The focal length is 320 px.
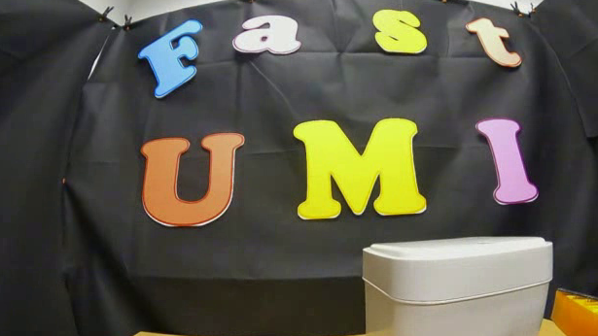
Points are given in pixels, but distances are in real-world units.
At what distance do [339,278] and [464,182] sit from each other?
0.45 meters

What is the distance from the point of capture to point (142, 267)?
2.315ft

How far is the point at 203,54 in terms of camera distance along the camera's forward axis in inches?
36.68

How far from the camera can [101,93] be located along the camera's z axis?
2.779ft

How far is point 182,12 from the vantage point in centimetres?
99.1

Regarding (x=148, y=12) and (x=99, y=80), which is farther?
(x=148, y=12)

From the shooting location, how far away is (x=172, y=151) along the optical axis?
83.2 cm

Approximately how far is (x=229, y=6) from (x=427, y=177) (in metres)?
0.95

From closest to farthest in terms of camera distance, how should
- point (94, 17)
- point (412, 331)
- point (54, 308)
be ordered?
1. point (412, 331)
2. point (54, 308)
3. point (94, 17)

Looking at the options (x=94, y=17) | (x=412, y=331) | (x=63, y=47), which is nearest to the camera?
(x=412, y=331)

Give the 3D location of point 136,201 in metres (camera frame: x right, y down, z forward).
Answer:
(-0.450, 0.091, 0.774)

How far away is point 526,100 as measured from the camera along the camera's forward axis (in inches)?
33.04

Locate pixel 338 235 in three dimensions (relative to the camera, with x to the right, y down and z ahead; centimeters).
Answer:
(10.1, 18.9, 75.2)

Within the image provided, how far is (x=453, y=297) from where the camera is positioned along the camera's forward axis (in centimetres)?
22.1

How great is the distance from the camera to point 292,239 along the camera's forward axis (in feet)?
2.45

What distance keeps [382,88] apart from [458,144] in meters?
0.29

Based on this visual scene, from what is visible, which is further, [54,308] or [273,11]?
[273,11]

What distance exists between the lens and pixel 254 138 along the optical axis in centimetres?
84.7

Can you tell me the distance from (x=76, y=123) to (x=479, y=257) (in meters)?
1.04

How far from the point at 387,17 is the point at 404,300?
109.2 centimetres

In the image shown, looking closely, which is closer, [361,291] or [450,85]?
[361,291]

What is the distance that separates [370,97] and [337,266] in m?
0.55

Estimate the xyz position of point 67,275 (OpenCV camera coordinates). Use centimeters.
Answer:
(-64.4, 30.5, 63.5)
